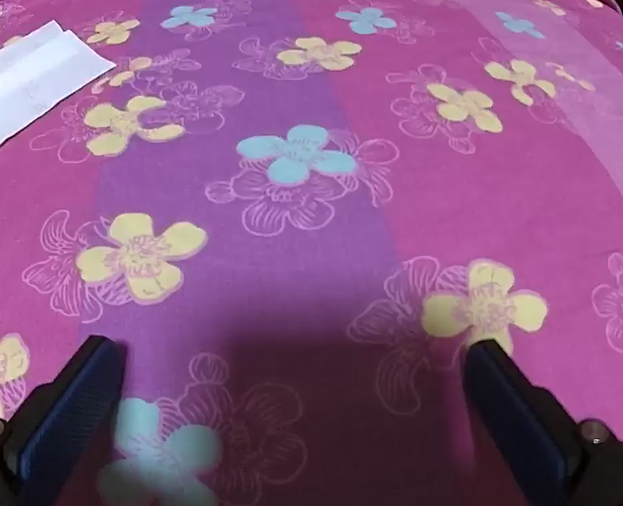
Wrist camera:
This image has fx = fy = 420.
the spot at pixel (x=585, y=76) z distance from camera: 8.7 in
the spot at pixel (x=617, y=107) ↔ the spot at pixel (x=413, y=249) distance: 8.0 in
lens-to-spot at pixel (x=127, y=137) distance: 6.4 in
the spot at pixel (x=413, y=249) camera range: 5.5 in
